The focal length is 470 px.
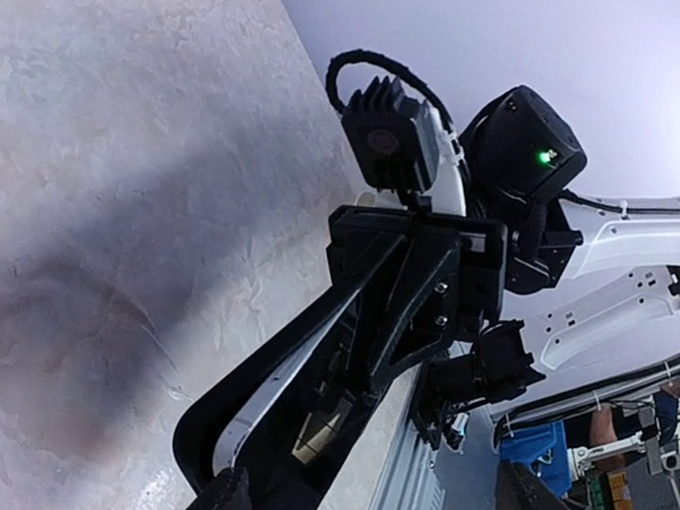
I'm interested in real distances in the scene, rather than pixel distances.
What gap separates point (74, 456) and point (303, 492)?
0.365 feet

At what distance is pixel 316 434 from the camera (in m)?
0.165

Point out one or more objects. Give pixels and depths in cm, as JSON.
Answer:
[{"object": "black case", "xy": [216, 448], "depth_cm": 12.0}, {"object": "white-edged phone", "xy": [269, 396], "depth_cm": 13.2}]

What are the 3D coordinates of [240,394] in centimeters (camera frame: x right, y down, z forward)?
(-3.0, 4.2, 13.4)

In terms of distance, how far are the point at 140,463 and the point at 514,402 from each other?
77.2cm

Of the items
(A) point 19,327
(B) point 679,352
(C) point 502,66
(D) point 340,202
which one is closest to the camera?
(A) point 19,327

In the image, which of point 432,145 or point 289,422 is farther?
point 432,145

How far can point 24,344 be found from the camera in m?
0.176

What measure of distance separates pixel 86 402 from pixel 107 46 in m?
0.239

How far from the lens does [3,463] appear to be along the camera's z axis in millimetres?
145

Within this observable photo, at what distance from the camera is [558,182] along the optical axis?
27.9cm

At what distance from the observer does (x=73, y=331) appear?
20.2 cm

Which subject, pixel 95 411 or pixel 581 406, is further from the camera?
pixel 581 406

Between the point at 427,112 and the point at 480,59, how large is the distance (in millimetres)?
533

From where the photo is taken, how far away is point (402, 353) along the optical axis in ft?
0.699

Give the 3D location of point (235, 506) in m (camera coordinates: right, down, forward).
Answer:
(-0.022, 0.052, 0.085)

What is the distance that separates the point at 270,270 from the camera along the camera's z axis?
1.247ft

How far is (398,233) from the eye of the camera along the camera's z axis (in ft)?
0.741
